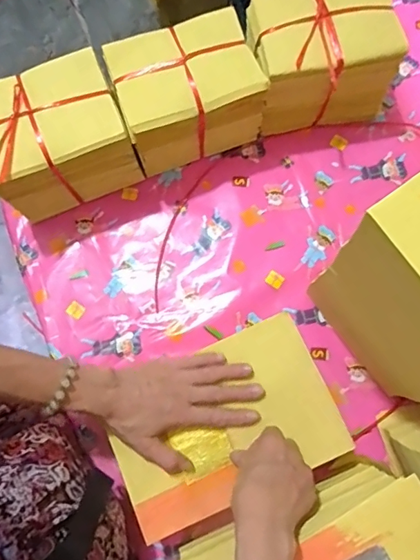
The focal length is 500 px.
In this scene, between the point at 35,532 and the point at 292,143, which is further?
the point at 292,143

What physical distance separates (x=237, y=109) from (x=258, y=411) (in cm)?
34.7

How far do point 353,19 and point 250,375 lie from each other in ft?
1.368

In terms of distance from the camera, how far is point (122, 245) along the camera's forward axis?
651mm

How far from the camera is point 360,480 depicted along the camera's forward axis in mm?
518

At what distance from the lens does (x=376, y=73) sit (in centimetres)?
57.4

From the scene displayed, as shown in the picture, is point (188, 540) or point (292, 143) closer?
point (188, 540)

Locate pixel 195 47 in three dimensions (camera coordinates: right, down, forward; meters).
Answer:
(-0.016, -0.264, 0.556)

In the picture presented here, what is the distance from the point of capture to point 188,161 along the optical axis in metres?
0.667

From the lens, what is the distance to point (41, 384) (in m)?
0.447

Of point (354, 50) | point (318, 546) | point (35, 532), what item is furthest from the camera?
point (354, 50)

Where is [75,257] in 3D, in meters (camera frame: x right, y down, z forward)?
(-0.177, -0.029, 0.653)

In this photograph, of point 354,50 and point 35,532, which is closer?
point 35,532

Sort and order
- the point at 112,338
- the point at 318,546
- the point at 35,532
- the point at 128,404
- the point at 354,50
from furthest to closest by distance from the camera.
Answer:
the point at 112,338, the point at 354,50, the point at 128,404, the point at 318,546, the point at 35,532

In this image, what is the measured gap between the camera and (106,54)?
1.812 feet

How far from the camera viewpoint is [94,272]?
647 millimetres

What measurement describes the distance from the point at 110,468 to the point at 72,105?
16.53 inches

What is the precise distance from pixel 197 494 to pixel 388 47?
53.2cm

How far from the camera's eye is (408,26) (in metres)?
0.700

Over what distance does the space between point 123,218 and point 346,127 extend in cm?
32.9

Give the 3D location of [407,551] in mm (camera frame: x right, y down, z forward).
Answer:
(174, 239, 447)

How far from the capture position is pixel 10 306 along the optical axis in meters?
1.413

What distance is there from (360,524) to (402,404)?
0.188 meters
